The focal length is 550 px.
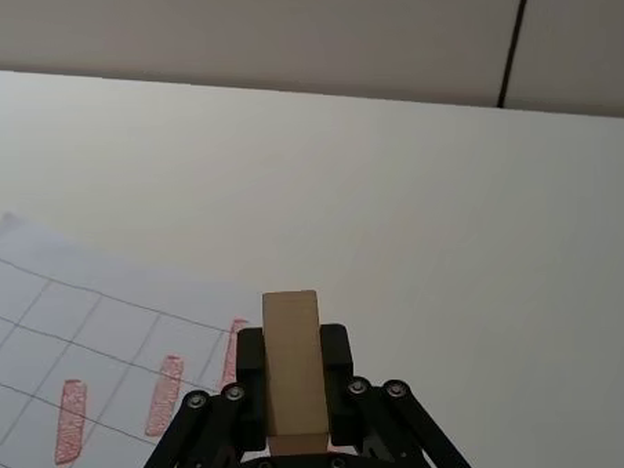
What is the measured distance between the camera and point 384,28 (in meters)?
0.371

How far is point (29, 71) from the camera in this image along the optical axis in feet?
1.546

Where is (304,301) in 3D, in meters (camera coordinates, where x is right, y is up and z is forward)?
(-0.003, -0.021, 0.171)

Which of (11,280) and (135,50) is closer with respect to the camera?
(11,280)

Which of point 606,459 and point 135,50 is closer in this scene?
point 606,459

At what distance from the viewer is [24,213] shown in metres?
0.352

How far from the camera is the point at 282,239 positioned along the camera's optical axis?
331 mm

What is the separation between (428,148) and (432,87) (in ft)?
0.195

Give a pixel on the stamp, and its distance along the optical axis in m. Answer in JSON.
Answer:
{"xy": [293, 370], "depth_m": 0.163}

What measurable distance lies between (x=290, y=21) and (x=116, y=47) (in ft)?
0.507

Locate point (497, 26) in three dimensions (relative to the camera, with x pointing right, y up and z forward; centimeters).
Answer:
(12.0, 13.5, 35.3)

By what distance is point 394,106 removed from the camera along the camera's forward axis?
1.295 ft

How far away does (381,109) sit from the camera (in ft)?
1.291

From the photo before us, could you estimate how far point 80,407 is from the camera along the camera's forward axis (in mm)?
271

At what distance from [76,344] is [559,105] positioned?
0.351 m

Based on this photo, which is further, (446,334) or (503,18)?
(503,18)

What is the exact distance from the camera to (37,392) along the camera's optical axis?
0.907 ft

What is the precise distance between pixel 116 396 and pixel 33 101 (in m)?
0.271
